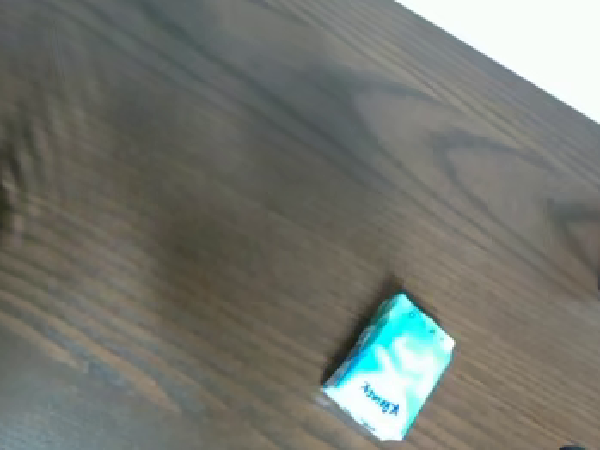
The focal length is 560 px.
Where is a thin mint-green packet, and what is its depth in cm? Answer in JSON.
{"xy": [380, 385], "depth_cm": 32.7}
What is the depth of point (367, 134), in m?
0.403
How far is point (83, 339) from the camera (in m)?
0.320
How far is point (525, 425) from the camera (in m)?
0.381
